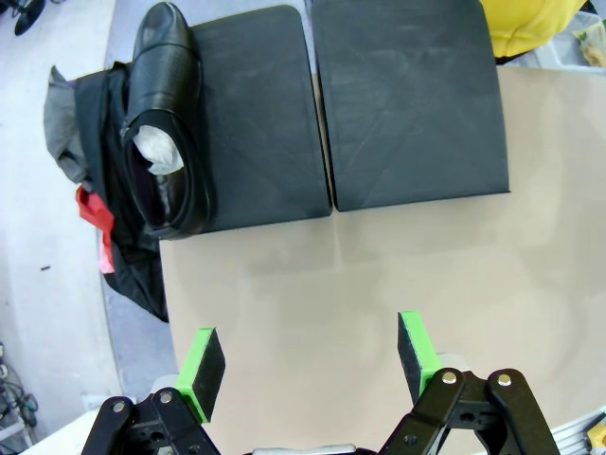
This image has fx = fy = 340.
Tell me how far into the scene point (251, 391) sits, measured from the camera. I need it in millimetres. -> 452 millimetres.
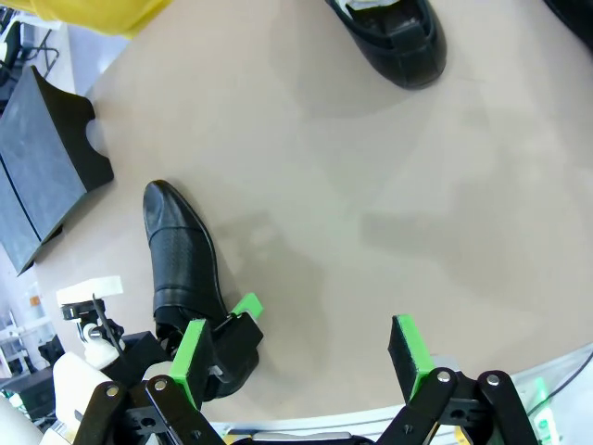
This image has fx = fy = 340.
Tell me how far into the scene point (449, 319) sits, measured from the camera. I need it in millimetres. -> 306 millimetres.
